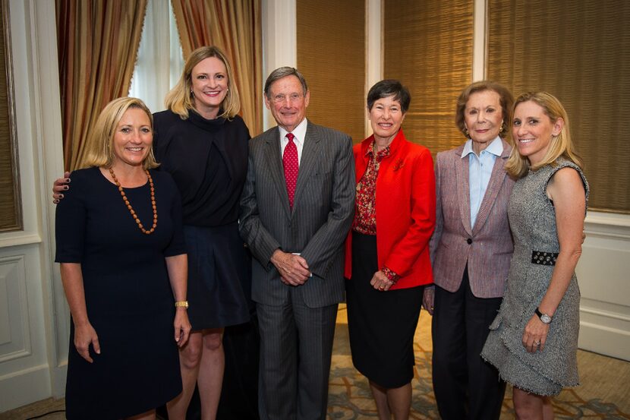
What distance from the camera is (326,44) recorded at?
4.67m

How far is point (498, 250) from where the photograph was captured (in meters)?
2.20

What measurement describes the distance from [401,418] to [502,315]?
0.74 m

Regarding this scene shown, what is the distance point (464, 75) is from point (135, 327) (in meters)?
3.46

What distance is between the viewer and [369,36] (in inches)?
196

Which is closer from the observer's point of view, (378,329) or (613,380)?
(378,329)

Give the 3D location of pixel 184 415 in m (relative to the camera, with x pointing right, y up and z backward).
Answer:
(-0.60, -0.94, -2.48)

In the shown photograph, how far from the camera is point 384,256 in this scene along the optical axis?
7.58ft

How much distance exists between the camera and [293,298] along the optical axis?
236 centimetres

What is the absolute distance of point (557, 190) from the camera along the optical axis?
1.85 metres

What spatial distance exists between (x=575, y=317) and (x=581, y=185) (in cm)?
47

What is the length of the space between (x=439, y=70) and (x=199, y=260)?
10.1ft

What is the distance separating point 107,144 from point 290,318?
1063 millimetres

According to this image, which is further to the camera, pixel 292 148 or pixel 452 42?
pixel 452 42

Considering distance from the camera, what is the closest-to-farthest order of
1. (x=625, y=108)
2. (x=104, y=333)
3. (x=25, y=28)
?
1. (x=104, y=333)
2. (x=25, y=28)
3. (x=625, y=108)

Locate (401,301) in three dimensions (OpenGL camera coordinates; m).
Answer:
(0.38, -0.40, -2.36)

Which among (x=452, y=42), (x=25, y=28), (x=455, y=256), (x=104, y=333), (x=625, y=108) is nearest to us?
(x=104, y=333)

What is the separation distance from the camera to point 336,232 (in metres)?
2.29

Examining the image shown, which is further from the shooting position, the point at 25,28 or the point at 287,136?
the point at 25,28

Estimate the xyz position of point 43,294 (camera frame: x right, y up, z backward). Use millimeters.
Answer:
(-1554, -482, -3078)

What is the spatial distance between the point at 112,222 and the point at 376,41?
376cm

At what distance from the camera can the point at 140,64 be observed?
12.2 ft

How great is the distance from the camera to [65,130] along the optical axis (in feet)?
10.8
